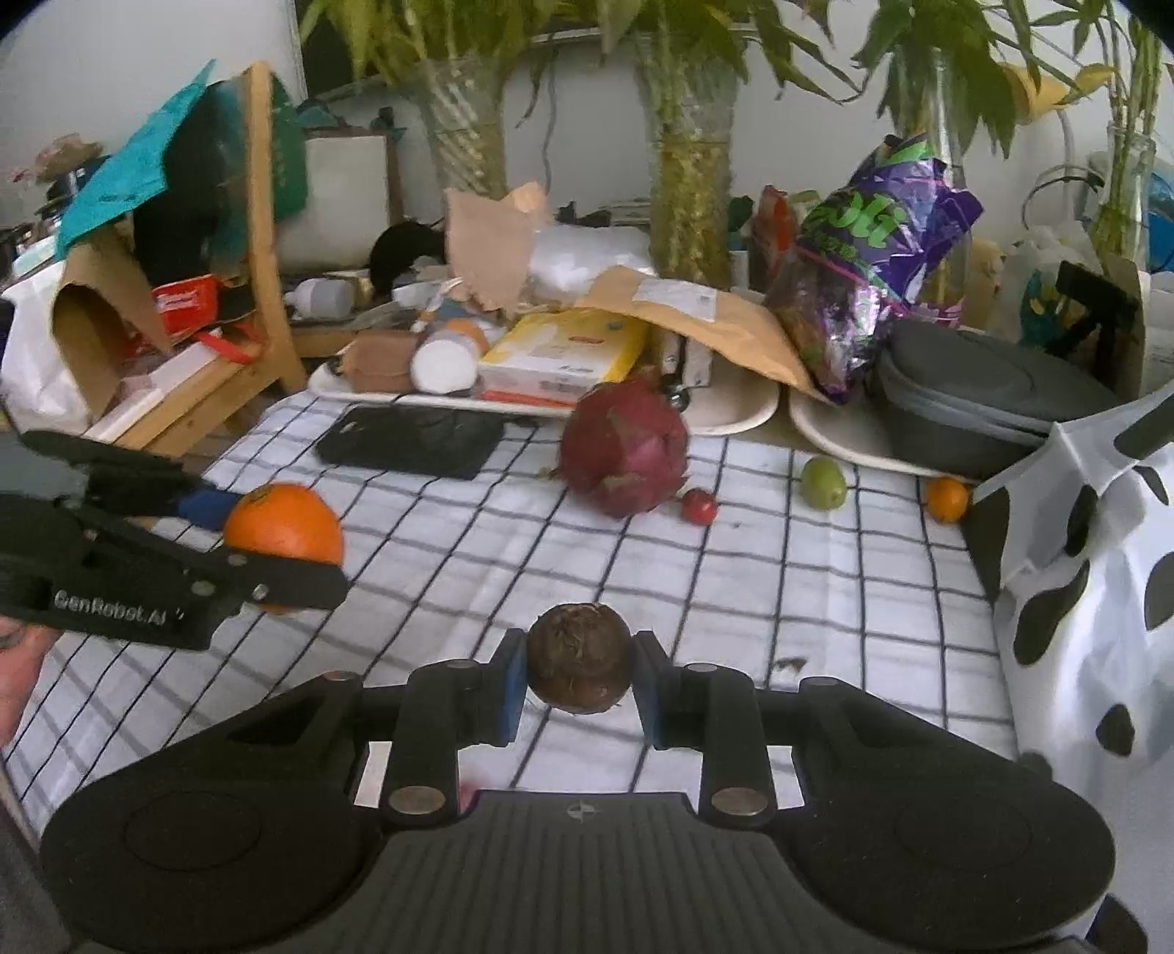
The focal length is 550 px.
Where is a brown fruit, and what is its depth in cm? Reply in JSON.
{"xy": [580, 643], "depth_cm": 11.8}
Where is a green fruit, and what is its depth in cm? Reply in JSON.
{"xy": [825, 488], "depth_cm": 30.4}
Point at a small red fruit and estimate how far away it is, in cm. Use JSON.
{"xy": [698, 505], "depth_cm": 30.8}
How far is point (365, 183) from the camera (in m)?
0.826
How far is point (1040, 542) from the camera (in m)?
0.229
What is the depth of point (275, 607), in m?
0.158
